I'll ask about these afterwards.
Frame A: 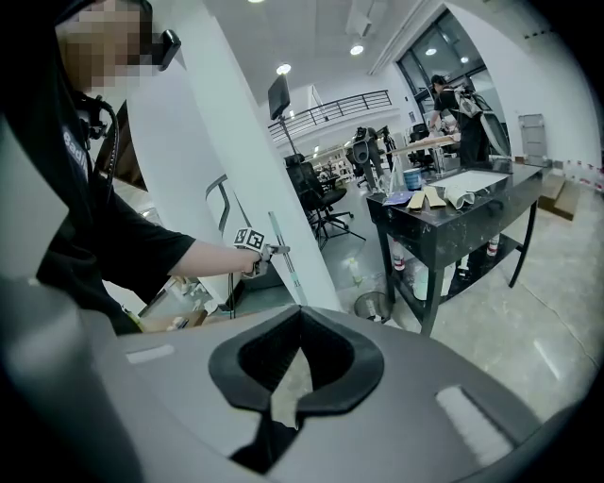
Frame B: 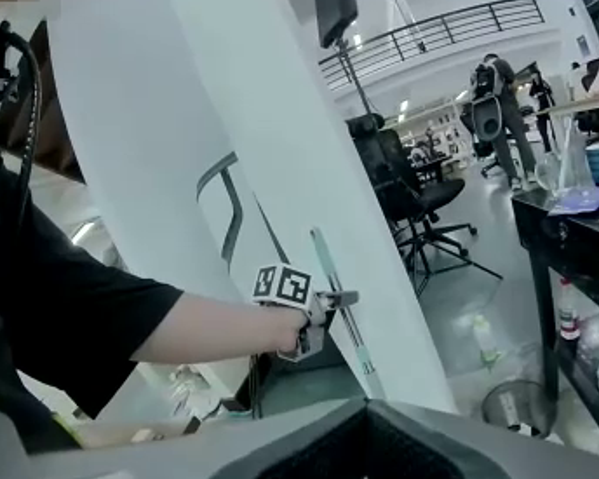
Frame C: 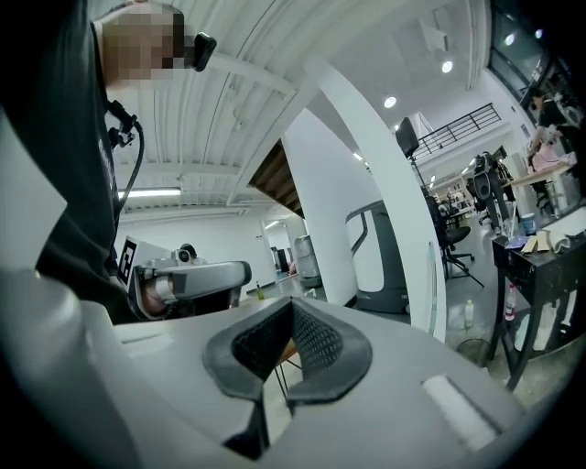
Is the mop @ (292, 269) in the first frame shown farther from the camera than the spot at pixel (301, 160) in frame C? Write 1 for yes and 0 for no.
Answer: 0
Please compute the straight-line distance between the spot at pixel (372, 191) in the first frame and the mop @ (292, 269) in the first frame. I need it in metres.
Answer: 2.71m
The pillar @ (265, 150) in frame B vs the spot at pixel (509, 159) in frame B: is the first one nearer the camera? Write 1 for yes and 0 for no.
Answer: 1
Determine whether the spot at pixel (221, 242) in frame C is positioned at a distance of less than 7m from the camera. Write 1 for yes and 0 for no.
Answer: 1
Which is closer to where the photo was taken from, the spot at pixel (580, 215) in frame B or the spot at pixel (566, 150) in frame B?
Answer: the spot at pixel (580, 215) in frame B
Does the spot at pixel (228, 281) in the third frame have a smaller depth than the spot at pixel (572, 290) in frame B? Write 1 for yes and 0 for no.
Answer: 1
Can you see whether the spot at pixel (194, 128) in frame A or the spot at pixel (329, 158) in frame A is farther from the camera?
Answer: the spot at pixel (329, 158) in frame A
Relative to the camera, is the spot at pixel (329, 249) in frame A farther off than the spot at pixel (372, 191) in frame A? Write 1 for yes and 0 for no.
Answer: 0
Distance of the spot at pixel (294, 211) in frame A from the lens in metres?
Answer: 0.57m
